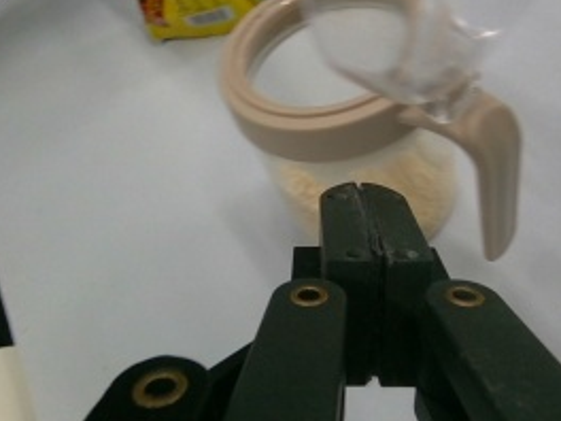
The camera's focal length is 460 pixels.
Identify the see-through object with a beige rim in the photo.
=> It is a clear container with a beige rim and handle, and its transparent lid is flipped open.
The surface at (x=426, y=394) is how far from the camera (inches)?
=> 2.9 inches or so.
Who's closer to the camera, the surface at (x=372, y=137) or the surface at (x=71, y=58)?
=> I'd say the surface at (x=372, y=137).
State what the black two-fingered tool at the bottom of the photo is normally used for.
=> It is a gripper, normally used for grasping and holding objects.
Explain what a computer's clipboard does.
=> It temporarily holds copied or cut data so that it can be pasted elsewhere.
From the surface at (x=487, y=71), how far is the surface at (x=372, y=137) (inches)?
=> Looks like 5.9 inches.
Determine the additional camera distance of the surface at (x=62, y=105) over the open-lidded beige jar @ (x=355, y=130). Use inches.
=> 8.7 inches.
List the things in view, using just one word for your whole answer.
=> Container
